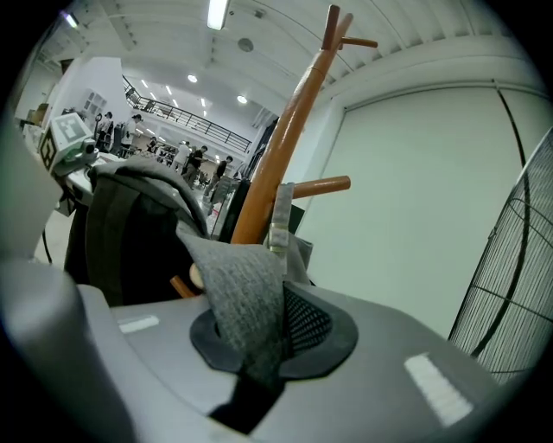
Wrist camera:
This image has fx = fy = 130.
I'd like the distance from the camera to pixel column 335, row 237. 104.2 centimeters
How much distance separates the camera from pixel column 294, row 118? 13.7 centimeters
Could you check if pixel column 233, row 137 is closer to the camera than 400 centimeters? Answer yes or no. No
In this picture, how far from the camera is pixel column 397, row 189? 70.0 centimeters
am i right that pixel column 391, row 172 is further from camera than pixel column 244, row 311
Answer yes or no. Yes
